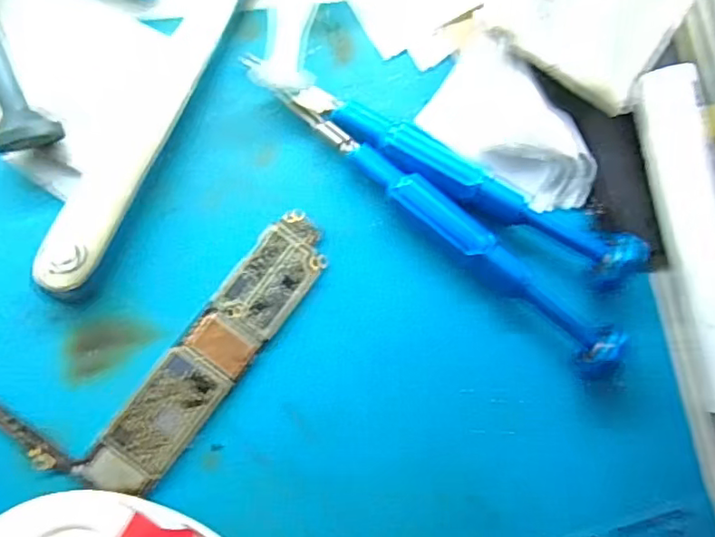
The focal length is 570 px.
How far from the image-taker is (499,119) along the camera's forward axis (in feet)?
0.539

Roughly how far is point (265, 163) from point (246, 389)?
0.062m

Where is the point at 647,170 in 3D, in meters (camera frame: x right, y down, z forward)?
(0.086, -0.029, 0.169)

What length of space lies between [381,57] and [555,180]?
6.4 cm

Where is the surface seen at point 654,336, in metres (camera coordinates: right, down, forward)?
(0.090, 0.020, 0.172)

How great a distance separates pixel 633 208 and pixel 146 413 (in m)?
0.151

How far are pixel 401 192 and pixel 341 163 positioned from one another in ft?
0.063

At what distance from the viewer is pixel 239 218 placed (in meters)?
0.159

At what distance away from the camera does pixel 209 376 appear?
0.148 meters

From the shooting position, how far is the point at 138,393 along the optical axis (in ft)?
0.476

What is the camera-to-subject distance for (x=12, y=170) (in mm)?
152

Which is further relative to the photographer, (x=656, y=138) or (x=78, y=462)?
(x=656, y=138)

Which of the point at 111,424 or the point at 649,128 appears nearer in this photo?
the point at 111,424

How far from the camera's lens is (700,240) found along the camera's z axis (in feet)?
0.532

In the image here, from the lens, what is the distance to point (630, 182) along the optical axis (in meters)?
0.174

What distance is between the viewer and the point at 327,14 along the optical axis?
0.557 feet

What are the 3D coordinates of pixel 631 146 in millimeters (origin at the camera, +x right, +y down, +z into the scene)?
(83, -37, 172)

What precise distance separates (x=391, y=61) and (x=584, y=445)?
0.126 meters

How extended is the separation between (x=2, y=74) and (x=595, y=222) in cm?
16.5

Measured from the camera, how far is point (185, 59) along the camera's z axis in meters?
0.153
